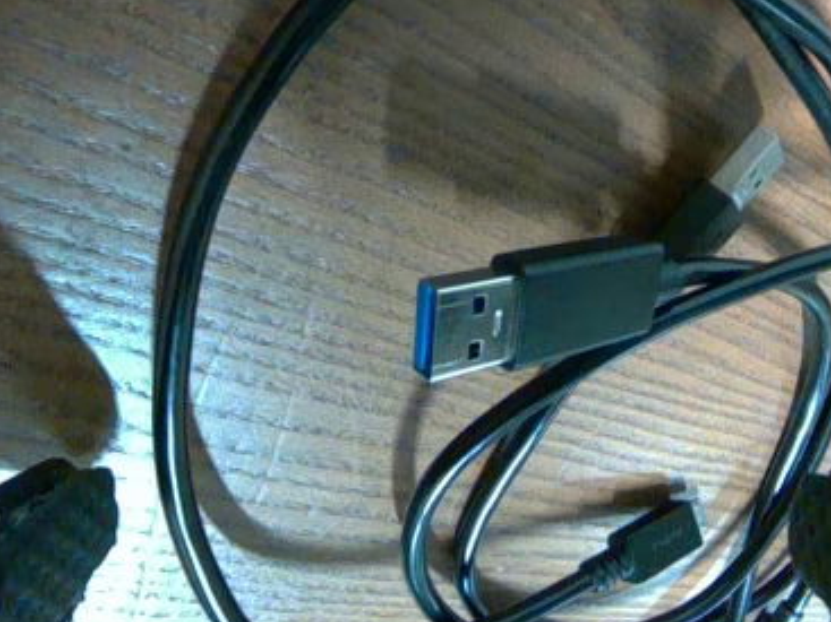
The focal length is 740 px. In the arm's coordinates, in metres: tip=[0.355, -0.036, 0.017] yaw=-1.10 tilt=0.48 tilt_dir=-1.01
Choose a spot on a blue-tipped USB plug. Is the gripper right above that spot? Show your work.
Blue-tipped USB plug: at (537, 308)
Where the gripper would land: (372, 391)
Gap right in the image: about 0.013 m
Gap up in the image: about 0.024 m
Image right, in the arm's axes = (cos(yaw), sin(yaw)) = (cos(-1.10), sin(-1.10)) = (0.454, -0.891)
Image up, in the arm's axes = (-sin(yaw), cos(yaw)) = (0.891, 0.454)
Move = gap right * image right + gap up * image up = 0.013 * (0.454, -0.891) + 0.024 * (0.891, 0.454) = (0.027, -0.001) m
New position = tip + move = (0.355, -0.036) + (0.027, -0.001) = (0.382, -0.037) m
Length of the move = sqrt(0.027^2 + (-0.001)^2) = 0.027 m
Lined up (within 0.02 m)? 0.027 >= 0.02, so no
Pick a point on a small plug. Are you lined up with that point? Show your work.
Small plug: at (657, 532)
Where the gripper would land: (372, 391)
Gap right in the image: about 0.058 m
Gap up in the image: about -0.049 m
Image right, in the arm's axes = (cos(yaw), sin(yaw)) = (cos(-1.10), sin(-1.10)) = (0.454, -0.891)
Image up, in the arm's axes = (-sin(yaw), cos(yaw)) = (0.891, 0.454)
Move = gap right * image right + gap up * image up = 0.058 * (0.454, -0.891) + (-0.049) * (0.891, 0.454) = (-0.017, -0.074) m
New position = tip + move = (0.355, -0.036) + (-0.017, -0.074) = (0.338, -0.110) m
Length of the move = sqrt((-0.017)^2 + (-0.074)^2) = 0.076 m
Lined up (within 0.02 m)? 0.076 >= 0.02, so no
